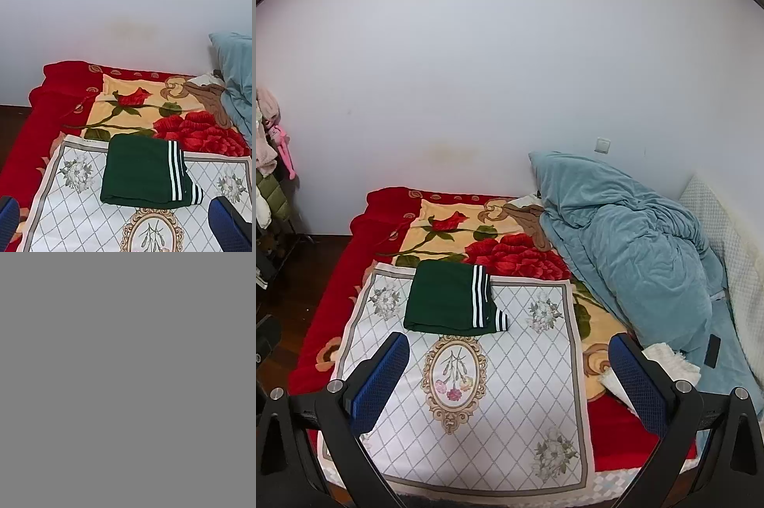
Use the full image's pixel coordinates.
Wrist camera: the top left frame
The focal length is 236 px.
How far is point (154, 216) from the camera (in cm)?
75.8
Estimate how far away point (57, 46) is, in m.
1.369
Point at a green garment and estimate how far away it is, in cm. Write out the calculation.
Pixel: (146, 176)
Edge pixels: (105, 167), (189, 176)
Apparent size = √((189 − 105)² + (176 − 167)²) = 84 px
True size ≈ 31.5 cm
Distance = focal length × true size / apparent size = 236 × 31.5 / 84 = 88.5 cm
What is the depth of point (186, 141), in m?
1.002
